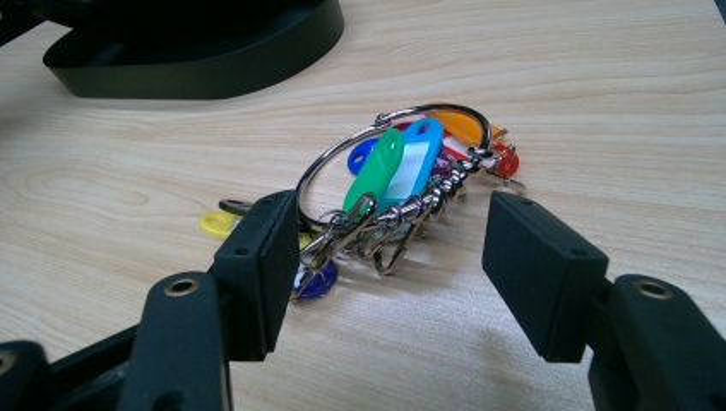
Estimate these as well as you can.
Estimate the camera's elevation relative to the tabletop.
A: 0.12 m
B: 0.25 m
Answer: A
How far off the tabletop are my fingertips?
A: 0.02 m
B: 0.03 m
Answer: B
